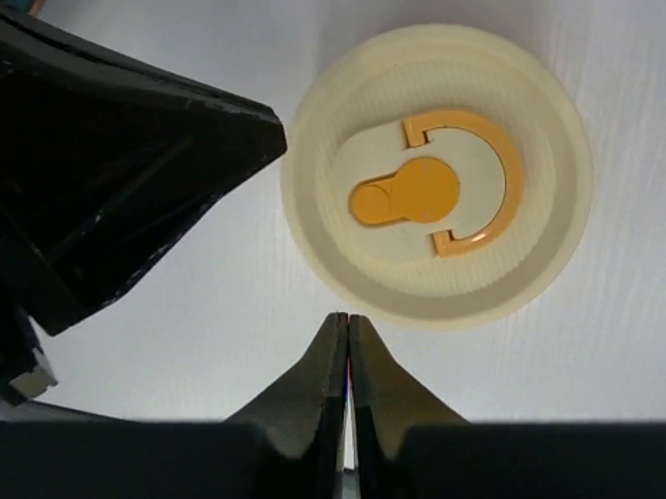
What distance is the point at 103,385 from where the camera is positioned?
380 mm

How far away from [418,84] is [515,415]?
0.655 feet

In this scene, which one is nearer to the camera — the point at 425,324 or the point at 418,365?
the point at 425,324

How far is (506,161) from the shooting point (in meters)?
0.195

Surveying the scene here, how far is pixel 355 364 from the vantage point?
105 millimetres

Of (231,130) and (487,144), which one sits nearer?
(231,130)

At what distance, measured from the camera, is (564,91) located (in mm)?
182

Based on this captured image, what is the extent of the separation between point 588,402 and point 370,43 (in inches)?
8.62

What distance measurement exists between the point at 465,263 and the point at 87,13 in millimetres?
228

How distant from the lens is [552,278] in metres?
0.209

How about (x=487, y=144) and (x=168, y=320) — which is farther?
(x=168, y=320)

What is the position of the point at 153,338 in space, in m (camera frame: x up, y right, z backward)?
(-0.056, -0.112, -0.353)

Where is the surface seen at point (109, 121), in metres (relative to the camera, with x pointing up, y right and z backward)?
(0.030, -0.052, -0.131)

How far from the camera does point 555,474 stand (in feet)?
0.104

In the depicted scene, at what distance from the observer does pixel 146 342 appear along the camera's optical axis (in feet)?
1.167

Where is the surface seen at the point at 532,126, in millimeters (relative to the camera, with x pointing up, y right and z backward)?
(42, 68, -188)

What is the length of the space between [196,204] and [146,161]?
0.023 meters

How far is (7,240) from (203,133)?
0.056 metres

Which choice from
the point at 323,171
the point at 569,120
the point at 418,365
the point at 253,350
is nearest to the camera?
the point at 569,120

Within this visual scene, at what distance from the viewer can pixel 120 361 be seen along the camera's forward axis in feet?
1.205

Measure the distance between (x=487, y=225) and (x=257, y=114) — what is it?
0.094m

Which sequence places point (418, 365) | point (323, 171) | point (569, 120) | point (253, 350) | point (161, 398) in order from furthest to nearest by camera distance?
1. point (161, 398)
2. point (253, 350)
3. point (418, 365)
4. point (323, 171)
5. point (569, 120)

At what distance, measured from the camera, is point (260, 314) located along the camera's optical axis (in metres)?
0.325
